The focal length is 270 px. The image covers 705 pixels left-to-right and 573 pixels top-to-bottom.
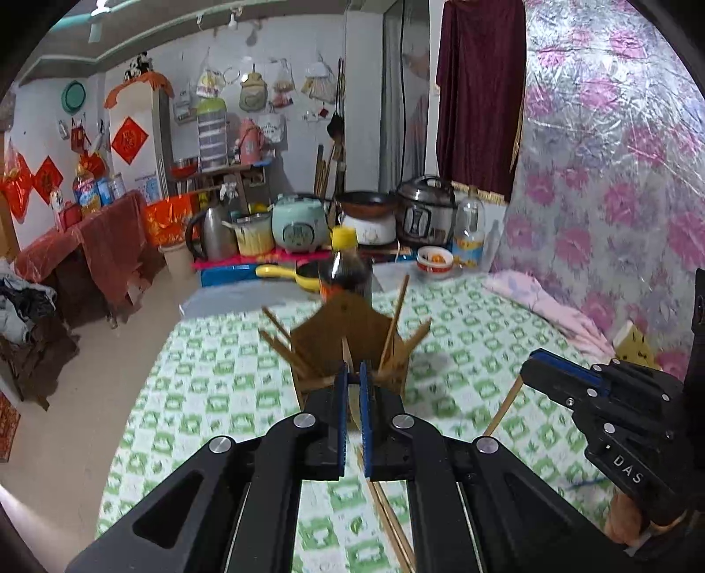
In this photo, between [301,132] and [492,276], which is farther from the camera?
[301,132]

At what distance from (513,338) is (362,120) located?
2110mm

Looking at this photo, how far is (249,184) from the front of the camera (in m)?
1.917

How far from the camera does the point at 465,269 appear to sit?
0.857 m

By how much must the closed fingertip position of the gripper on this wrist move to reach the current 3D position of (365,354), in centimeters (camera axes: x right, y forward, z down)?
(1.6, 24.9, 4.2)

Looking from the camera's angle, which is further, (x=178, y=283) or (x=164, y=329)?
(x=178, y=283)

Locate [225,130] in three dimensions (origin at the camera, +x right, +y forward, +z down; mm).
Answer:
(-997, 1635, -1316)

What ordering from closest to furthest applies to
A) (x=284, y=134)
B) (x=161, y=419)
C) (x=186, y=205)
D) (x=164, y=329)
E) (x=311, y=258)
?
(x=161, y=419)
(x=311, y=258)
(x=164, y=329)
(x=186, y=205)
(x=284, y=134)

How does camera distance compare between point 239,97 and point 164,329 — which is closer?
point 164,329

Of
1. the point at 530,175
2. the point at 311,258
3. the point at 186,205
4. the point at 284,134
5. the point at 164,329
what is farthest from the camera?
the point at 284,134

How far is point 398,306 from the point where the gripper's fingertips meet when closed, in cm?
23.9

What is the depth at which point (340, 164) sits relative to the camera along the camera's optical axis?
2.144 m

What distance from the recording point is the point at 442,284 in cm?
77.6

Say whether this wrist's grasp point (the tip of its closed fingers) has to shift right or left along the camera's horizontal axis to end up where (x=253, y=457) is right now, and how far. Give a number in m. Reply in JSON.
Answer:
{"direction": "left", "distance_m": 0.030}

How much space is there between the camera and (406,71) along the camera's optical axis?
1691 mm

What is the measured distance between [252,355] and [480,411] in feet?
1.452

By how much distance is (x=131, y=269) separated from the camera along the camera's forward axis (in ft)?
4.677

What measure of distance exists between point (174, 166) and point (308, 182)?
1.229 metres

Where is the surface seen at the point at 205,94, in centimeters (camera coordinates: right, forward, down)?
(-128.5, 157.3, -177.4)

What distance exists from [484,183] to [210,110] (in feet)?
6.354

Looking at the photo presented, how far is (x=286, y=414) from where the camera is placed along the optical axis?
39.5cm

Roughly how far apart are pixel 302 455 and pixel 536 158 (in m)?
0.854

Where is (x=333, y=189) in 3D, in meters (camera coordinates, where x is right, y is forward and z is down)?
(-0.184, 2.306, -1.000)

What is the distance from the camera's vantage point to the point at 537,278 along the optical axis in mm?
696

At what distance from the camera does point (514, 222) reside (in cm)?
72.5

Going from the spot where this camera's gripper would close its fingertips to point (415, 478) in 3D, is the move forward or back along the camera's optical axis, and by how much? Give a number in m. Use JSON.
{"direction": "back", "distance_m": 0.070}

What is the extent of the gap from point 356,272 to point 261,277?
0.625 metres
